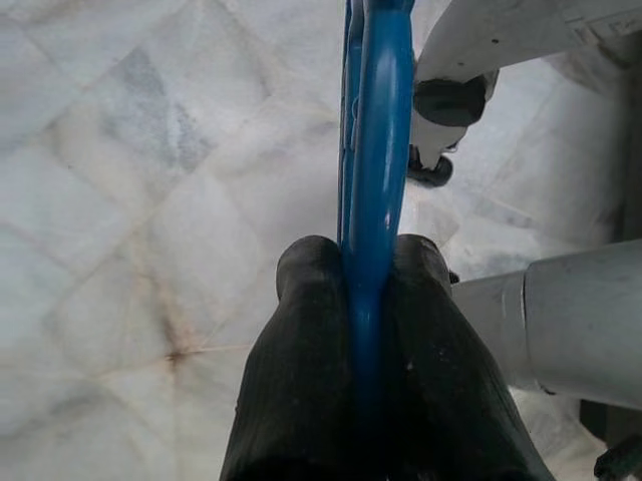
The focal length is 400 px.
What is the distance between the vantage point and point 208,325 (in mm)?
719

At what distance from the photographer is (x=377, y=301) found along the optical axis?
0.238 feet

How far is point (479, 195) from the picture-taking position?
78.9cm

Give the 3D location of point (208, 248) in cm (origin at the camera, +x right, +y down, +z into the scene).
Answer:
(-20.5, 0.6, 72.5)

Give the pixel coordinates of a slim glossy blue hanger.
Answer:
(376, 150)

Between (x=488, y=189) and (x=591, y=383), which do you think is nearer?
(x=591, y=383)

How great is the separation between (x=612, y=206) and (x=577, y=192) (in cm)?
9.3

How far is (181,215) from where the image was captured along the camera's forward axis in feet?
2.374

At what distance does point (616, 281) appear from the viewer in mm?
205

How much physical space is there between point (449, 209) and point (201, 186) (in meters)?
0.474

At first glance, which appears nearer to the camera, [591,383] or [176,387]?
[591,383]

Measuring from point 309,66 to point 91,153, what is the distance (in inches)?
17.10

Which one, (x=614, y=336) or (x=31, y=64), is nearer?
(x=614, y=336)

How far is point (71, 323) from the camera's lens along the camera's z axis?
0.694m

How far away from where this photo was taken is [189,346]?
71.3cm

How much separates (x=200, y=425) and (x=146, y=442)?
3.72 inches

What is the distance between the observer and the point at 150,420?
0.699 metres

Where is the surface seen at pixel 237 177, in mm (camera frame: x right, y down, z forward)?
(-155, -124, 737)
